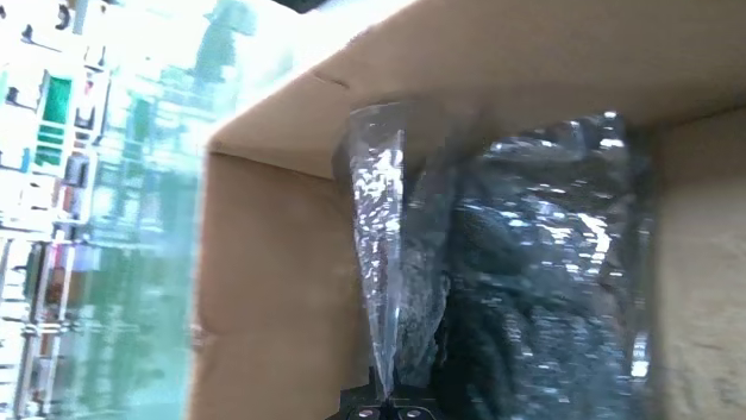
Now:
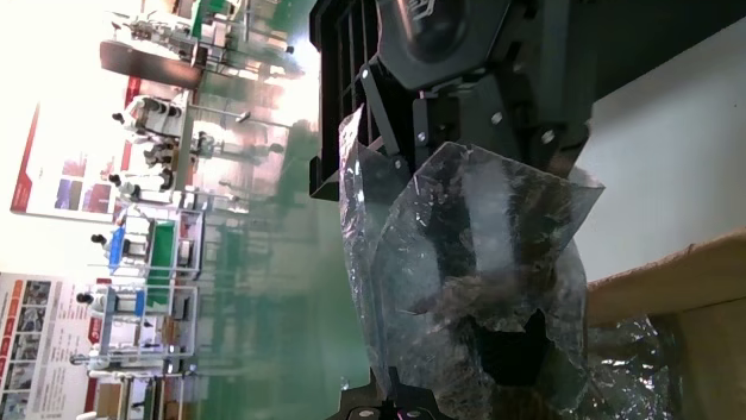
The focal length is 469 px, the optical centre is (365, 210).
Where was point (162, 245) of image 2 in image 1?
[57, 99]
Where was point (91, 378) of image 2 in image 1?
out of view
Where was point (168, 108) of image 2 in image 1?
out of view
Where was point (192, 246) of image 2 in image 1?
[94, 108]
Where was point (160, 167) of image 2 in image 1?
[53, 1]
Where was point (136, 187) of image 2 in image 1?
[27, 26]
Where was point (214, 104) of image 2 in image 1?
out of view
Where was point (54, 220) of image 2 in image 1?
out of view
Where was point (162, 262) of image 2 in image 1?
[56, 118]
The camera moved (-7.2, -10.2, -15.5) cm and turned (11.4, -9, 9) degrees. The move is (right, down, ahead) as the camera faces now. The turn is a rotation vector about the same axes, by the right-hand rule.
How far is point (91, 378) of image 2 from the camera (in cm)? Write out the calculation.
Same point in image 1: out of view, so can't triangulate
Estimated depth ≈ 581.6 cm
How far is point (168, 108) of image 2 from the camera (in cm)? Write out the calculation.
Same point in image 1: out of view, so can't triangulate
Estimated depth ≈ 472.1 cm
